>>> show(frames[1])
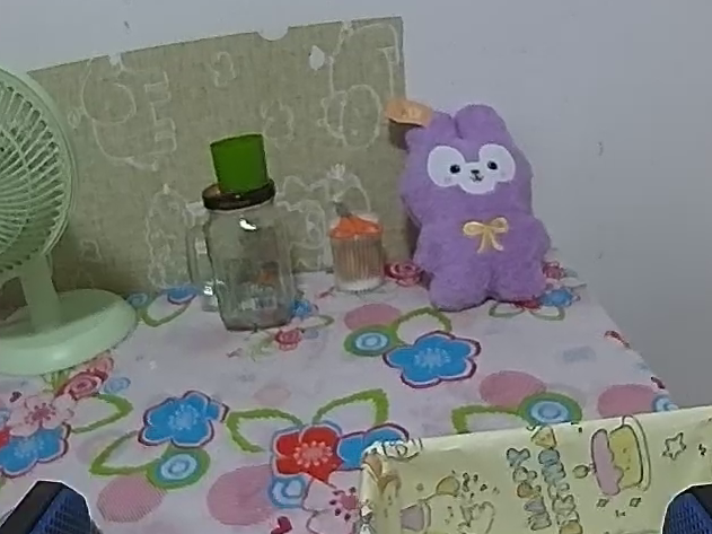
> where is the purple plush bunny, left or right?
right
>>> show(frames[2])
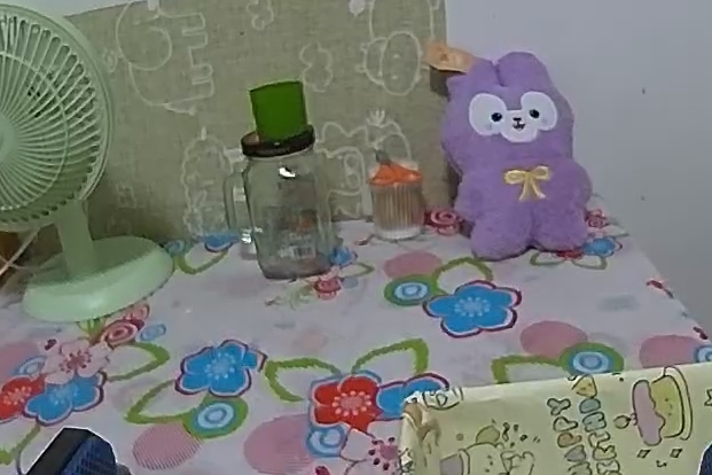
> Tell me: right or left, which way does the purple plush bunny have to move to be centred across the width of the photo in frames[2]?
left
